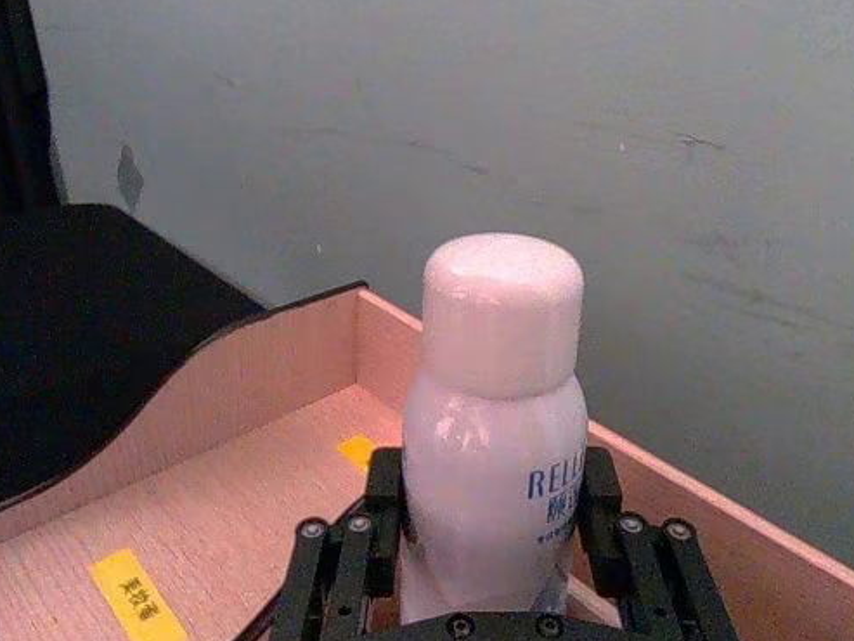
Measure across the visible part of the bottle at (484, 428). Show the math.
True span ≈ 3.8 cm
Endpoints: (405, 427), (586, 431)
Span in the image = sqrt((586 - 405)^2 + (431 - 427)^2) = 181 px
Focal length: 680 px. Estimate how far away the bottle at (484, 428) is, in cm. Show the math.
Distance = focal length * true span / span in the image = 680 * 3.8 / 181 = 14.3 cm
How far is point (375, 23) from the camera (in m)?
0.405
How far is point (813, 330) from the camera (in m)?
0.278
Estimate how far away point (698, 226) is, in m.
0.299
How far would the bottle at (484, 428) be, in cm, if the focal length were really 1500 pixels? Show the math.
Distance = focal length * true span / span in the image = 1500 * 3.8 / 181 = 31.5 cm
